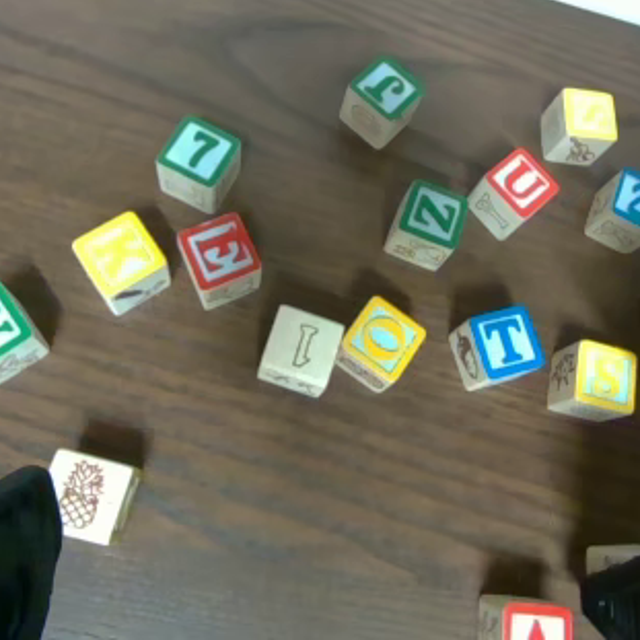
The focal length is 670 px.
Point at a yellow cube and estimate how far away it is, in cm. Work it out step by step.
Location: (381, 340)
Opposite edges: (355, 378), (402, 313)
Span in pixels = sqrt((402 - 355)^2 + (378 - 313)^2) = 80 px
Real span ≈ 3.7 cm
Depth = focal length * real span / span in pixels = 670 * 3.7 / 80 = 31.0 cm
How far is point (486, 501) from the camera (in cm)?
31.2
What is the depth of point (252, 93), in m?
0.361
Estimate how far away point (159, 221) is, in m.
0.327
